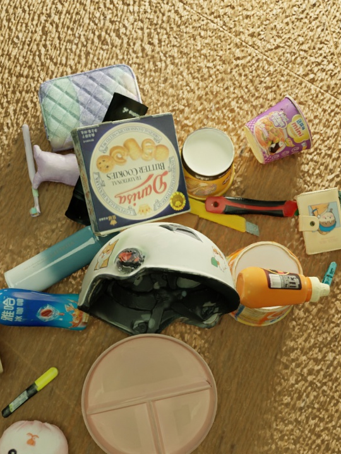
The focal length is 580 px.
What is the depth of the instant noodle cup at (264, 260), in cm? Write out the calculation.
Endpoints: (264, 241), (264, 326)
Physical size ≈ 15.0 cm
Apparent size = 326 − 241 = 85 px
Distance = focal length × physical size ÷ apparent size = 580 × 15.0 ÷ 85 = 102.4 cm
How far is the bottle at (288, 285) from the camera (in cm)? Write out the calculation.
Endpoints: (235, 287), (330, 287)
Physical size ≈ 15.1 cm
Apparent size = 330 − 235 = 95 px
Distance = focal length × physical size ÷ apparent size = 580 × 15.1 ÷ 95 = 92.2 cm
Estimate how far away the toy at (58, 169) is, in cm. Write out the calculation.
Endpoints: (34, 174), (79, 174)
Physical size ≈ 8.5 cm
Apparent size = 79 − 34 = 45 px
Distance = focal length × physical size ÷ apparent size = 580 × 8.5 ÷ 45 = 109.6 cm
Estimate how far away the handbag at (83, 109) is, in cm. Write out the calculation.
Endpoints: (42, 118), (140, 96)
Physical size ≈ 19.4 cm
Apparent size = √((140 − 42)² + (118 − 96)²) = 100 px
Distance = focal length × physical size ÷ apparent size = 580 × 19.4 ÷ 100 = 112.5 cm
